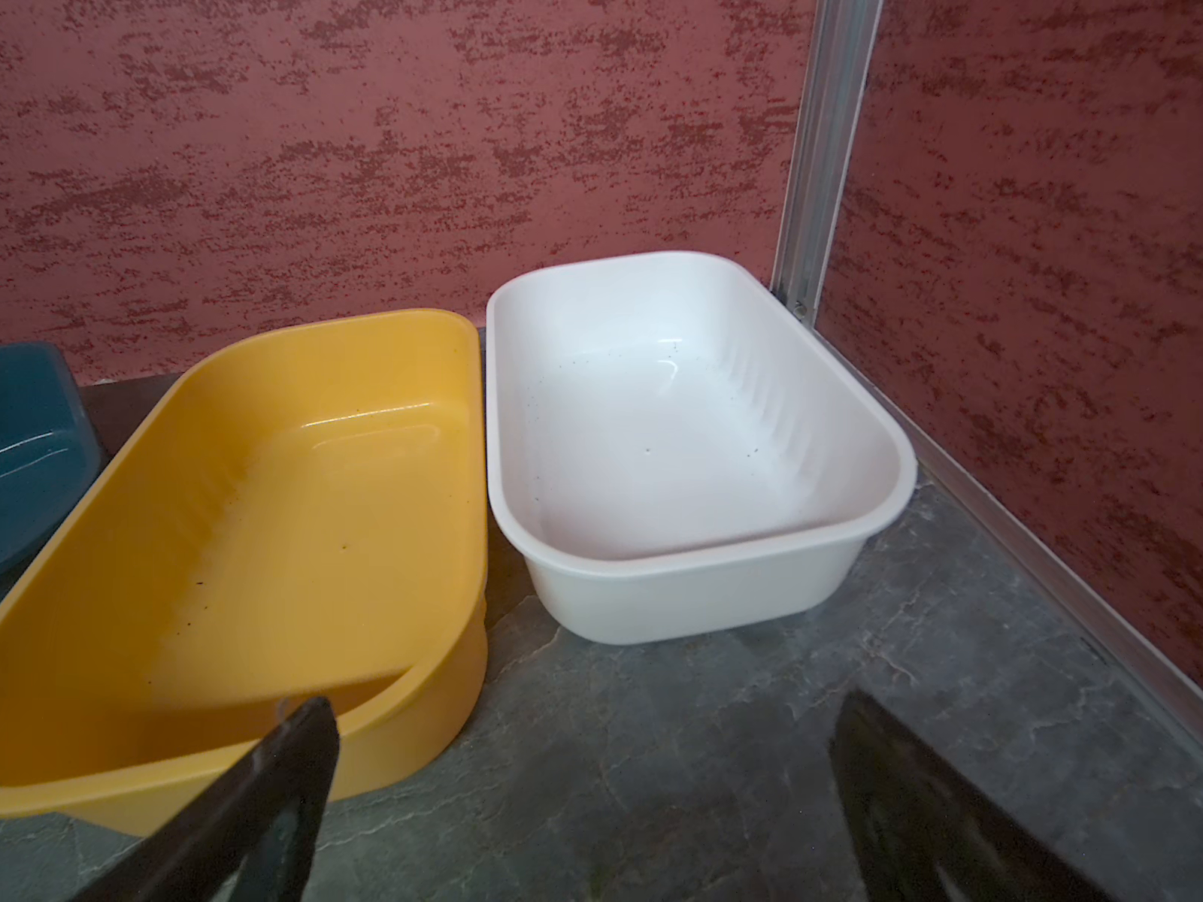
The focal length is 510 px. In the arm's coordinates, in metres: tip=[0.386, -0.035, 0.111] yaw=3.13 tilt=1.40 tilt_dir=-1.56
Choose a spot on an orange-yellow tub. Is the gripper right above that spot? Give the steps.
Orange-yellow tub: at (216, 547)
Where the gripper would land: (604, 898)
Gap right in the image ≈ -0.194 m
Gap up in the image ≈ 0.134 m
Image right, in the arm's axes = (cos(yaw), sin(yaw)) = (cos(3.13), sin(3.13)) = (-1.000, 0.012)
Image up, in the arm's axes = (-sin(yaw), cos(yaw)) = (-0.012, -1.000)
Move = gap right × image right + gap up × image up = -0.194 × (-1.000, 0.012) + 0.134 × (-0.012, -1.000) = (0.192, -0.136) m
Goal = tip + move = (0.386, -0.035) + (0.192, -0.136) = (0.578, -0.171) m
Distance to move = √(0.192² + (-0.136)²) = 0.235 m
Lined up (within 0.02 m)? 0.235 ≥ 0.02, so no
